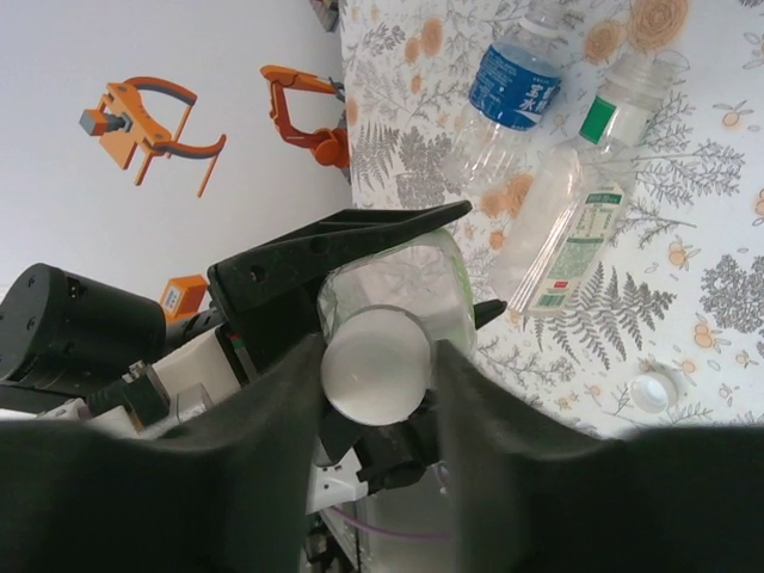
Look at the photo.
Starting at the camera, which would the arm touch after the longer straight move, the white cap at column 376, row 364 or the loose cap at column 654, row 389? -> the loose cap
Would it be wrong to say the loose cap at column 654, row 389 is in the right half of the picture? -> no
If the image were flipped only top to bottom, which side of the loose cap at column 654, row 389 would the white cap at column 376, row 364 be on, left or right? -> left
